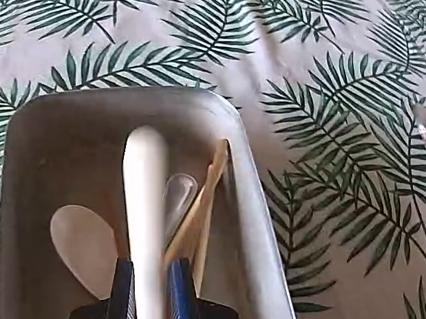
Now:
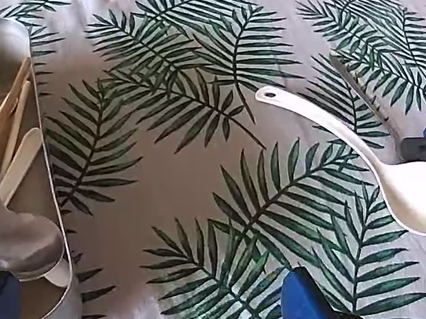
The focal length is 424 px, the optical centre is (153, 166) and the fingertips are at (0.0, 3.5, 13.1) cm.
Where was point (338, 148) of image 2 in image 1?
out of view
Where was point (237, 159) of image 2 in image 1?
[416, 286]
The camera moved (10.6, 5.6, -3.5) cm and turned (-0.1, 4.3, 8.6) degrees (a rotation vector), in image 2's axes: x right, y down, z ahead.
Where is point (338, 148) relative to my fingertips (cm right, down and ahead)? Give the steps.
Match in image 1: out of view, so can't triangulate
Depth by eye ≈ 28.4 cm
Right of the camera ≈ 13.3 cm
Down from the camera ≈ -1.3 cm
Offset = (right, down, depth) - fingertips = (13.3, -1.3, 28.4) - (0.0, 3.5, 13.1) = (13.3, -4.8, 15.3) cm
Would closing now pinch that exact spot? no
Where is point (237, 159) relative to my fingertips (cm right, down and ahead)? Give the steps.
Match in image 1: (416, 286)
Lens distortion: too large to triangulate
Depth by eye ≈ 27.3 cm
Right of the camera = (x - centre x) × depth / focal length = (237 - 153) × 27.3 / 424 = 5.4 cm
Down from the camera = (y - centre y) × depth / focal length = (159 - 166) × 27.3 / 424 = -0.5 cm
Offset = (right, down, depth) - fingertips = (5.4, -0.5, 27.3) - (0.0, 3.5, 13.1) = (5.4, -4.0, 14.2) cm
Would closing now pinch that exact spot? no
